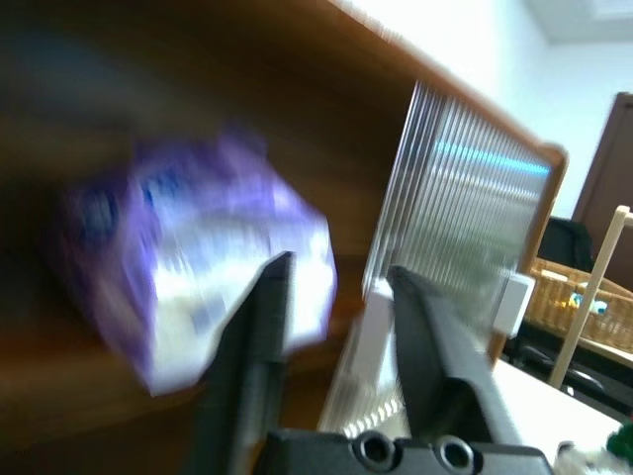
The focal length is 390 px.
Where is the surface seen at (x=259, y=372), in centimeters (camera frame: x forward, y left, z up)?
(6.4, 0.9, -2.2)

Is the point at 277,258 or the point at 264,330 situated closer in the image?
the point at 264,330

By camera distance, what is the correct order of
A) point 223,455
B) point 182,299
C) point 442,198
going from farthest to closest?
1. point 442,198
2. point 182,299
3. point 223,455

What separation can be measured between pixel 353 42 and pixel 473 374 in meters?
0.168

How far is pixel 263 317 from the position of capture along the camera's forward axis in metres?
0.079

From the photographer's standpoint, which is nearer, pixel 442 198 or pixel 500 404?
pixel 500 404

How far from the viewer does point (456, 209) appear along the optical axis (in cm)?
27.7

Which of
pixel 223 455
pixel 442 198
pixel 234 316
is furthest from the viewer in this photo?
pixel 442 198

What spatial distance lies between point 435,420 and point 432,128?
7.39 inches

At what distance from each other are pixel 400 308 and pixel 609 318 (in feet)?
3.835

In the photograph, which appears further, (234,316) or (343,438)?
(234,316)

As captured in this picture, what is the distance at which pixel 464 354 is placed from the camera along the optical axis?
0.078 m

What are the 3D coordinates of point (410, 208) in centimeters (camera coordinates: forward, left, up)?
(24.3, -5.9, 1.9)

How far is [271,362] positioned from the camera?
66 millimetres

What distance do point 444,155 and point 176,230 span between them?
175 millimetres

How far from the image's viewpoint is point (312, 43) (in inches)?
7.93

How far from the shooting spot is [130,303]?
13.7 cm

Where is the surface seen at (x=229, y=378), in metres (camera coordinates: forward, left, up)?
(0.064, 0.014, -0.023)

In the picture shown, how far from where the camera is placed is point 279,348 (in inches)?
2.73

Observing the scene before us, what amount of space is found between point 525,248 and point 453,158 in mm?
185

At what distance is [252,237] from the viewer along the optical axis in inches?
6.43

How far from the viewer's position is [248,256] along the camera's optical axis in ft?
0.454

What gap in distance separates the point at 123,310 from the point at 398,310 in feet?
0.322
